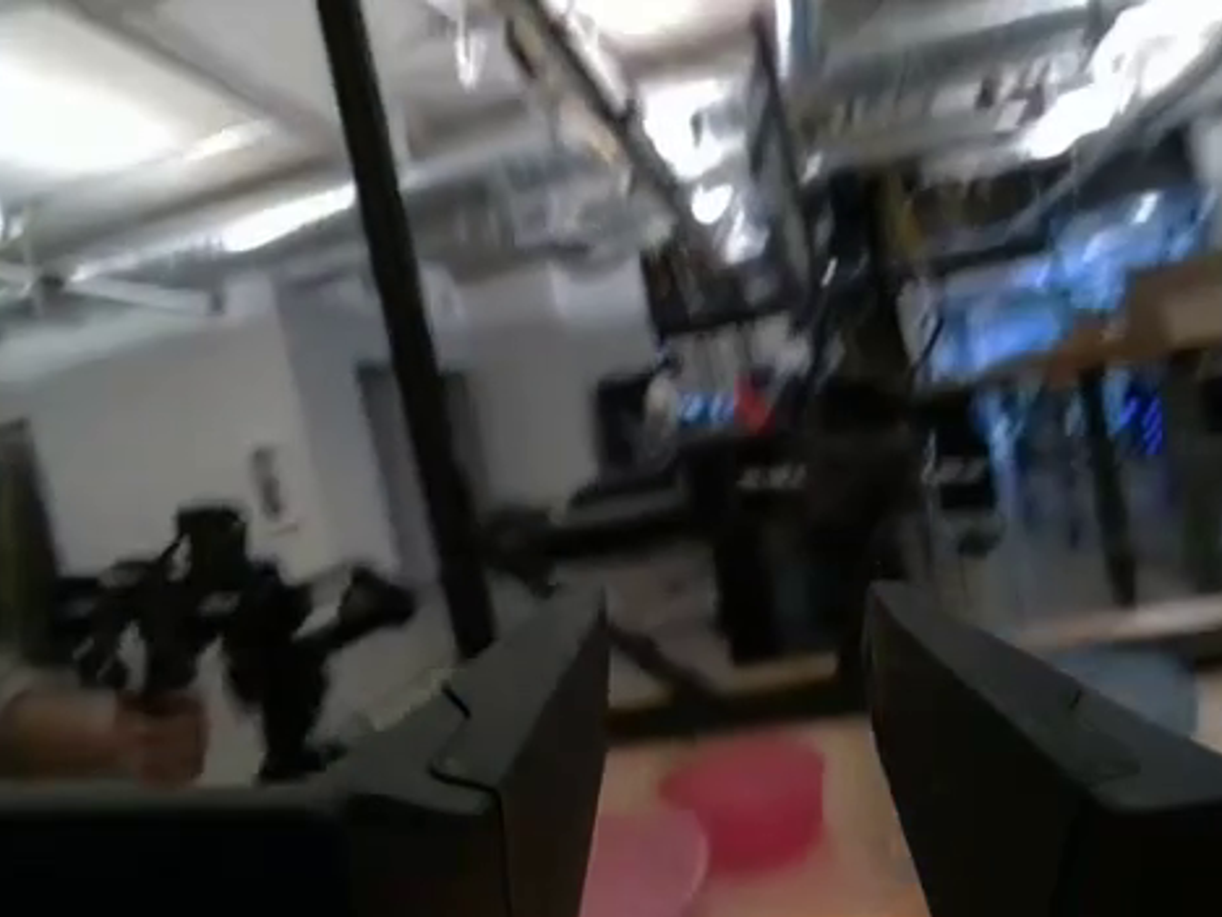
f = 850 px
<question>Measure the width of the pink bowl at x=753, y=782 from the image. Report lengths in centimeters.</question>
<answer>I'd say 10.6 cm.</answer>
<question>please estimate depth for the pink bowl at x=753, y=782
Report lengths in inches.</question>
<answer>About 24.4 in.</answer>
